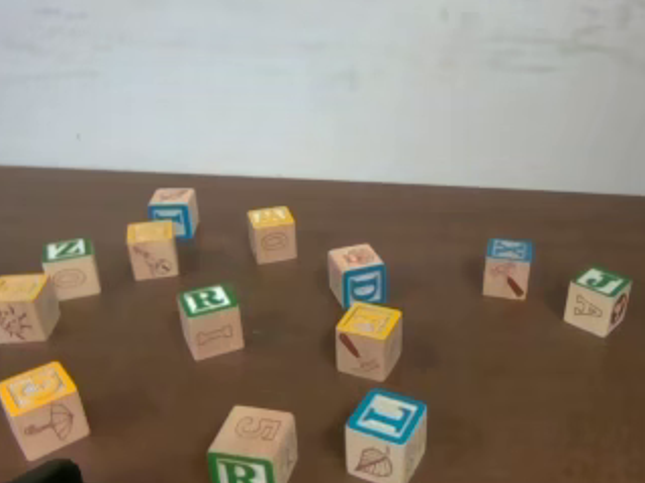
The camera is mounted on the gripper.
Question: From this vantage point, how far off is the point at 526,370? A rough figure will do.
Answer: Approximately 37 centimeters.

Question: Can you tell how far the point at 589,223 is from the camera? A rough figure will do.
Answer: Approximately 54 centimeters.

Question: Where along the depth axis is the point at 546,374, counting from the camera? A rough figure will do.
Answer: Approximately 37 centimeters.

